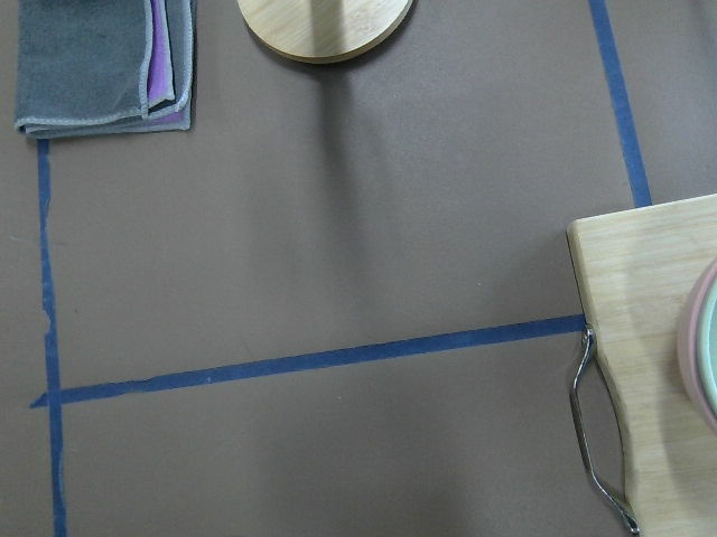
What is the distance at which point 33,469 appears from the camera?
354 mm

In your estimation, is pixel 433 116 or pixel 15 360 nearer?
pixel 433 116

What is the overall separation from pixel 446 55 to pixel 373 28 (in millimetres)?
52

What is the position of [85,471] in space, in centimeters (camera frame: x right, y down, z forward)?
(-18.5, 13.8, 34.8)

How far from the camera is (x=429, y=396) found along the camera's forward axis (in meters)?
0.321

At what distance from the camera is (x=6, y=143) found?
38.9 cm

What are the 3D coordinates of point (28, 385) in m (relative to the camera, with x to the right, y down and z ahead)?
(-0.232, 0.083, 0.362)

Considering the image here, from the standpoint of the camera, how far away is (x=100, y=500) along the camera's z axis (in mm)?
344

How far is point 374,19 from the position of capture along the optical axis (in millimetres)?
343

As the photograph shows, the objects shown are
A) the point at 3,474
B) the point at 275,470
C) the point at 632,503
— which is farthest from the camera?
the point at 3,474

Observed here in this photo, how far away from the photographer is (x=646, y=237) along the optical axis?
0.982 ft

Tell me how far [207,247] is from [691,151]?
12.42 inches

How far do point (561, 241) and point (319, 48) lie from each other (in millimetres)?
202

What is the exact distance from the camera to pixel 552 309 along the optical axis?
0.317 m

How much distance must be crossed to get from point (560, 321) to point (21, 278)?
372 millimetres

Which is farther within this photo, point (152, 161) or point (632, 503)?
point (152, 161)

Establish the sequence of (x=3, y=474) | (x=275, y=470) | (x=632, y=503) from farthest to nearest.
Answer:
1. (x=3, y=474)
2. (x=275, y=470)
3. (x=632, y=503)

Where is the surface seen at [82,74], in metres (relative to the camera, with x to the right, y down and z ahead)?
(-0.199, -0.138, 0.370)

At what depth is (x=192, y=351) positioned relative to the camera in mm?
347

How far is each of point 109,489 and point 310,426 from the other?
14.4 centimetres

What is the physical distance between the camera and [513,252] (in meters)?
0.325

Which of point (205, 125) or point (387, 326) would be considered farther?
point (205, 125)

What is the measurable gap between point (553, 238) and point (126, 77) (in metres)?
0.310
